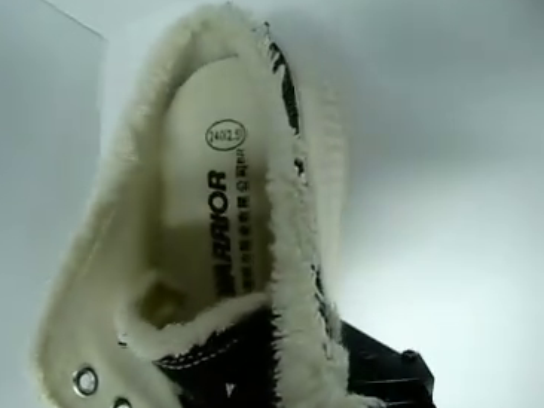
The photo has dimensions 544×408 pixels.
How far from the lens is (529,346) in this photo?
4.93 inches

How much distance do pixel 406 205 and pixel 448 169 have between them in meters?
0.03

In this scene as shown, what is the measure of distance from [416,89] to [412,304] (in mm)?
106

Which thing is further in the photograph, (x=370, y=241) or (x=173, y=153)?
(x=370, y=241)

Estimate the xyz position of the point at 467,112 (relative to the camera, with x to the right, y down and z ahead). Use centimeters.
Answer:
(9.4, -4.7, 12.8)

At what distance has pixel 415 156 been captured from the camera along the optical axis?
134 millimetres

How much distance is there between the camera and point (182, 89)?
0.11 meters

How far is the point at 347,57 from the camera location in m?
0.14

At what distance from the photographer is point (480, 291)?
5.14 inches

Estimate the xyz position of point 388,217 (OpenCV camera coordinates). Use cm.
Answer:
(5.3, 0.6, 13.7)

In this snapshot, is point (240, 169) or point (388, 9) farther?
point (388, 9)

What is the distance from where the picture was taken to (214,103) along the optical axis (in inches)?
4.29

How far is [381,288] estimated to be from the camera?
0.456 feet

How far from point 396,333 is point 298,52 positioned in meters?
0.15

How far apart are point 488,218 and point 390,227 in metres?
0.05

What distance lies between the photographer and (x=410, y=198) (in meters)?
0.14

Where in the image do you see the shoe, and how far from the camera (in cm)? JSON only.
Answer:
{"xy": [214, 249], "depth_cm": 10.7}
